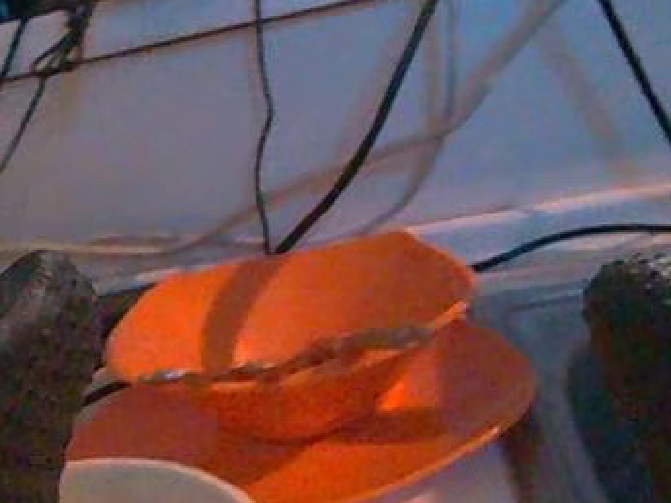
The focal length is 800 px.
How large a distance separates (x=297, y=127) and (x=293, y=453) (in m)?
0.234

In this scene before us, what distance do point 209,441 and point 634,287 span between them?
317 millimetres

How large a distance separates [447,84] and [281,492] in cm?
28.6

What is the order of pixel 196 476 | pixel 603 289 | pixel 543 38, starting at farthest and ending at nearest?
1. pixel 543 38
2. pixel 196 476
3. pixel 603 289

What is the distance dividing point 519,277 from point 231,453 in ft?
0.775

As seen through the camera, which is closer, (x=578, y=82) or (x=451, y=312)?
(x=451, y=312)

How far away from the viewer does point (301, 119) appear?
1.694 ft

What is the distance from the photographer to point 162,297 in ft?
1.451

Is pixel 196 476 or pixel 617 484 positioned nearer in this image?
pixel 196 476

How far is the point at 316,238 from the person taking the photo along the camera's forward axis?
54.9 centimetres

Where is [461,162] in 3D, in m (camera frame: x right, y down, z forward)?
(0.082, -0.059, 0.529)

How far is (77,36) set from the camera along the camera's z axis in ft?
1.421

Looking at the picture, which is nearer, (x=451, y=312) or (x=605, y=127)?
(x=451, y=312)

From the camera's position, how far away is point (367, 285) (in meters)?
0.447

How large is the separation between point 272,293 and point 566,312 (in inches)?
6.64

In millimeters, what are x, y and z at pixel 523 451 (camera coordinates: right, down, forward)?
(78, 84, 339)

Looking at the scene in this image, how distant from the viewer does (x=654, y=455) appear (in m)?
0.088

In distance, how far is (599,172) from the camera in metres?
0.528

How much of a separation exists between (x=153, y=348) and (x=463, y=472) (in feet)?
0.557

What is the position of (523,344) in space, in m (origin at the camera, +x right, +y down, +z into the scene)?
(0.101, 0.050, 0.435)

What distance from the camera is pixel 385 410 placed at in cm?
38.5

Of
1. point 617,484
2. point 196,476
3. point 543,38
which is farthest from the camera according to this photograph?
point 543,38

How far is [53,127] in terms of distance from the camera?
538mm
